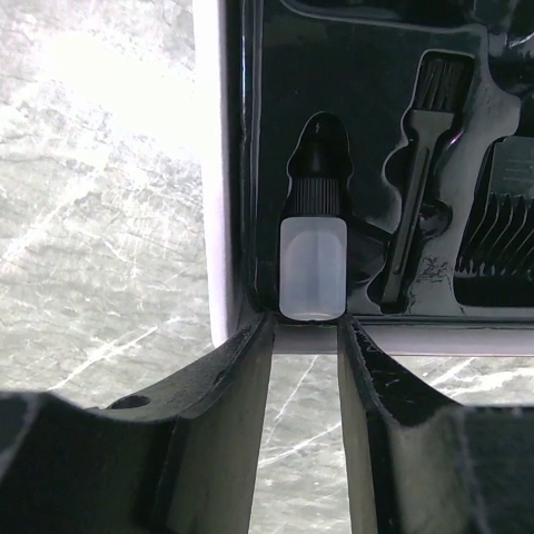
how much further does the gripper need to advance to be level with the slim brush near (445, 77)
4.5 centimeters

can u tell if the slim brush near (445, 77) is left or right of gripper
right

